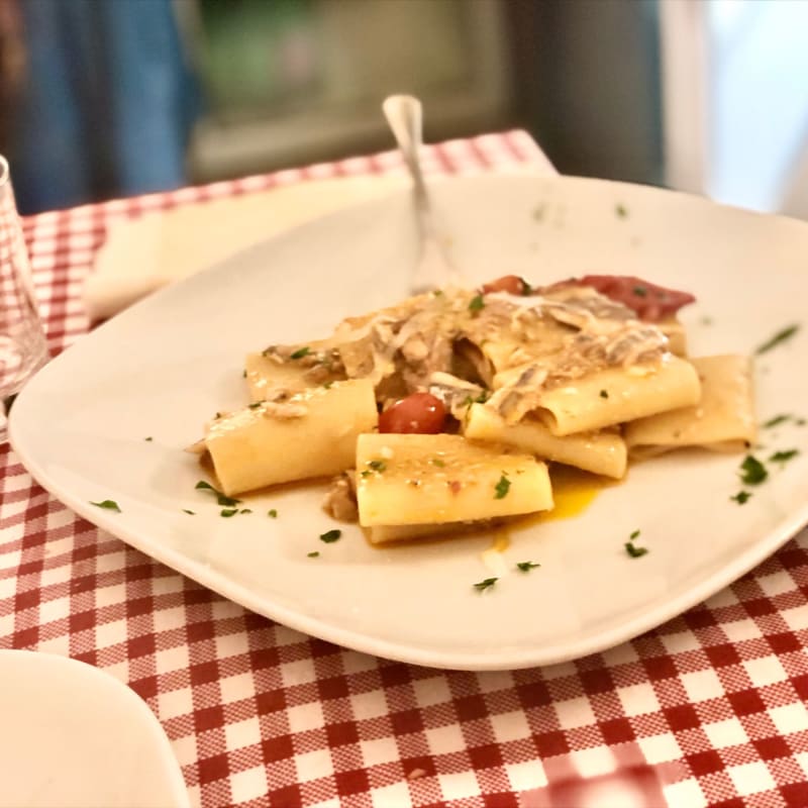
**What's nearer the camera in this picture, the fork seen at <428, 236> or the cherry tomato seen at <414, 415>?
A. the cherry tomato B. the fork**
A

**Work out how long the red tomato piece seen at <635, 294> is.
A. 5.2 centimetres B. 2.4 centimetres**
A

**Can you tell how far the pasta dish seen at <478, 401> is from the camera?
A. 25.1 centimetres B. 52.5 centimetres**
B

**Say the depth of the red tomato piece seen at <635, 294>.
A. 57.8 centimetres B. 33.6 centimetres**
A

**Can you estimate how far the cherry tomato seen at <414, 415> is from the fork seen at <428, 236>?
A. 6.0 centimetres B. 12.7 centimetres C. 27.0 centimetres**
B

